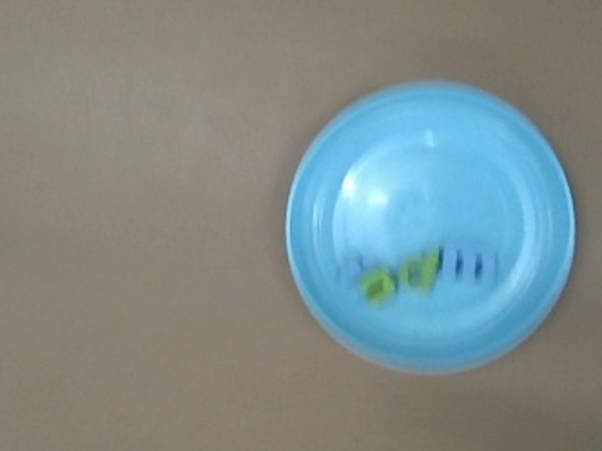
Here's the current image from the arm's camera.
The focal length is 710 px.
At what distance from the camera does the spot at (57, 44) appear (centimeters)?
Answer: The spot at (57, 44) has a depth from the camera of 57.1 centimeters.
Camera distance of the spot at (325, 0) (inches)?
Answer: The estimated depth of the spot at (325, 0) from the camera is 21.0 inches.
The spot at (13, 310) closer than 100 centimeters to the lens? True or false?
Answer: true
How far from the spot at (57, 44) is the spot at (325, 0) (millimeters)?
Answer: In the real scene, the spot at (325, 0) and the spot at (57, 44) are separated by 220 millimeters, point to point.
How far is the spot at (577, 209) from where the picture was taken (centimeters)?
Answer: The camera sees the spot at (577, 209) at a depth of 50.4 centimeters.
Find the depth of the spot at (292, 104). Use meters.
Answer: The spot at (292, 104) lies at roughly 0.539 meters from the camera.
